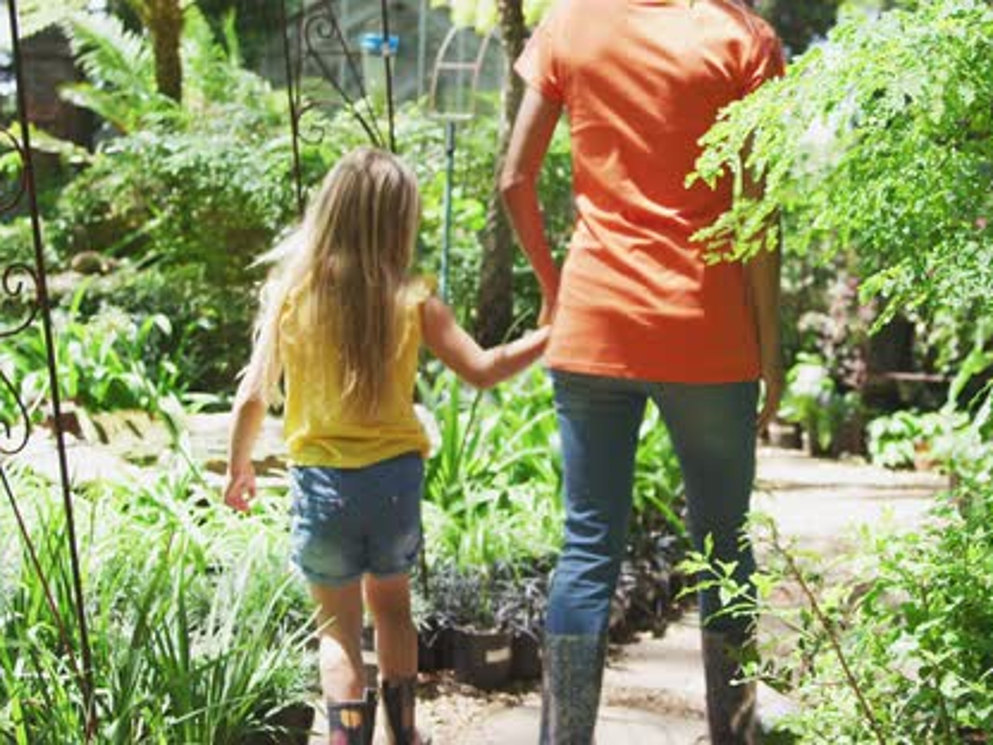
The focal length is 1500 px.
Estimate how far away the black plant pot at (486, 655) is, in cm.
380.5
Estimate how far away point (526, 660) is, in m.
3.91
